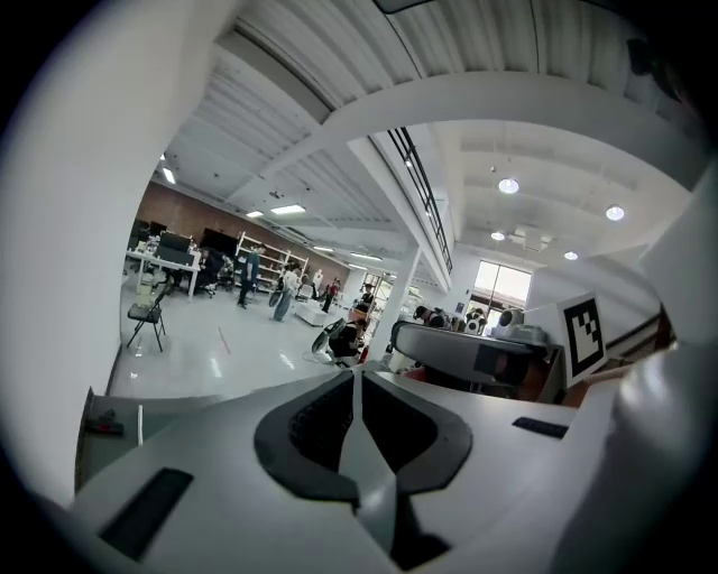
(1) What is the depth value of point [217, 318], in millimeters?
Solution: In this image, the depth of point [217, 318] is roughly 2730 millimeters.
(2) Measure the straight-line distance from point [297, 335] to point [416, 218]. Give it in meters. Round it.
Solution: From point [297, 335] to point [416, 218] it is 3.41 meters.
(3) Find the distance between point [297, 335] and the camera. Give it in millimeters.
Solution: Looking through the camera, point [297, 335] is about 3636 millimeters away.
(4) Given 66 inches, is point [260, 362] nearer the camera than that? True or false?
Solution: False.
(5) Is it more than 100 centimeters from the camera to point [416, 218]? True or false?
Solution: True.
